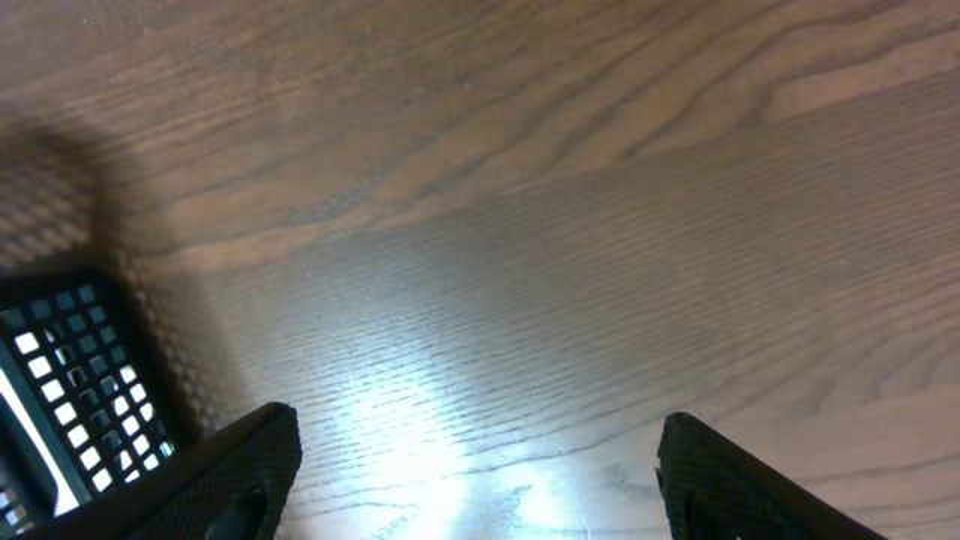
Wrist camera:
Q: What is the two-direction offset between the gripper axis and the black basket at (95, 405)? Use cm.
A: left: 19.2 cm and down: 9.2 cm
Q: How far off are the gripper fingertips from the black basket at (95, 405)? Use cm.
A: roughly 24.3 cm
